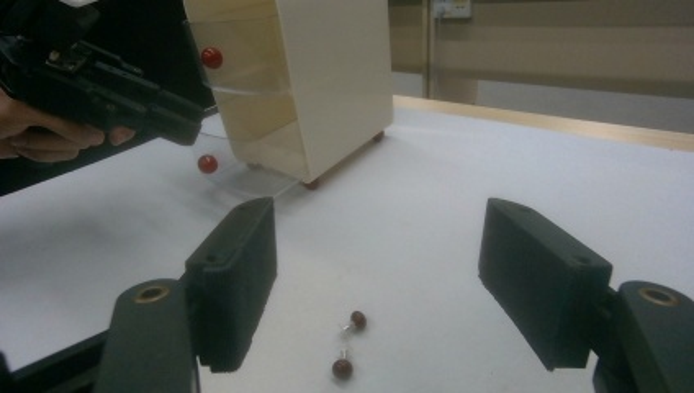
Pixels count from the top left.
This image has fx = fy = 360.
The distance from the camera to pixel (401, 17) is 170.0 centimetres.
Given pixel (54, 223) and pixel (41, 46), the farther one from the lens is pixel (54, 223).
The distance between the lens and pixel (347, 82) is 34.8 centimetres.
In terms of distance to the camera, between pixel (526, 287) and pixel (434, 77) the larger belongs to pixel (434, 77).
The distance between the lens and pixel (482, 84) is 164.2 centimetres.
